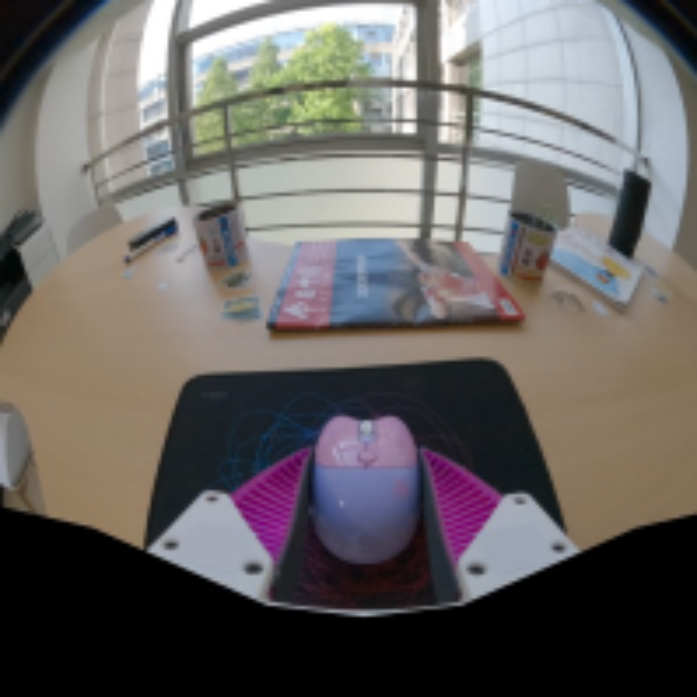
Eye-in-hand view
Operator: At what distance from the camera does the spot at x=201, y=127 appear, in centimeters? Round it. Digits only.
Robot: 132
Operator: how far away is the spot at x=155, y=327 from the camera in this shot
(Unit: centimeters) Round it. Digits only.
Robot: 34
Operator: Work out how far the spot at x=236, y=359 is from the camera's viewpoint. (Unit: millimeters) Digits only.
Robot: 290
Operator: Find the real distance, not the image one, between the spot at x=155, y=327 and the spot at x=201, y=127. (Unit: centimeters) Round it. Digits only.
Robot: 176
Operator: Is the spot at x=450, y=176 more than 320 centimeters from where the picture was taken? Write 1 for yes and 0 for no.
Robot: 0
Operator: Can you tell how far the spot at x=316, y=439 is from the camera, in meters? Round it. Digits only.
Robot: 0.22
